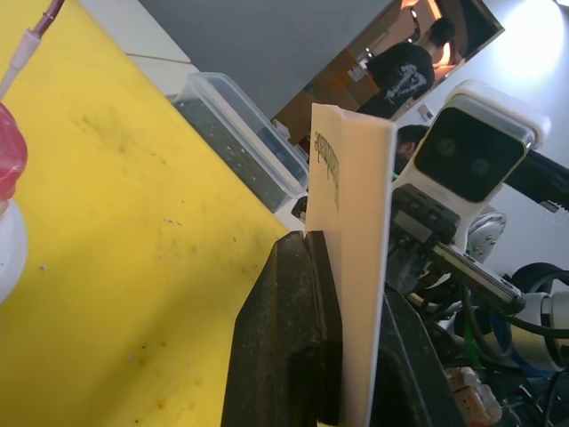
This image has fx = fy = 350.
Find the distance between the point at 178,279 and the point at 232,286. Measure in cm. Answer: 4.5 centimetres
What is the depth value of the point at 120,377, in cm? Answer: 14.5 centimetres
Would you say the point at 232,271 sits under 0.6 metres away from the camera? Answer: Yes
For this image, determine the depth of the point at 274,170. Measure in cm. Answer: 39.2 centimetres
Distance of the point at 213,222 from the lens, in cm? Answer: 26.8 centimetres
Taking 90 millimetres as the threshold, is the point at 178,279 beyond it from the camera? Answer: Yes
